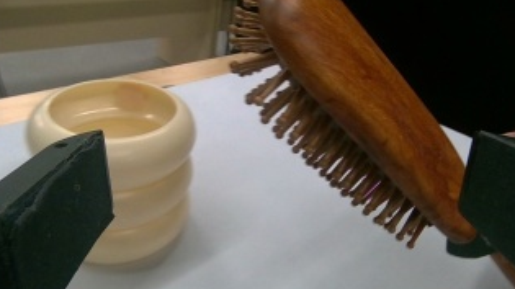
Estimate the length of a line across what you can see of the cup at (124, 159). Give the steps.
Actual span ≈ 12.8 cm
Edges: (86, 82), (167, 245)
Apparent span = √((167 - 86)² + (245 - 82)²) = 182 px
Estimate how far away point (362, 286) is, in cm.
25.9
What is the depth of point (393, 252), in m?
0.291
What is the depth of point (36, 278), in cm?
6.2
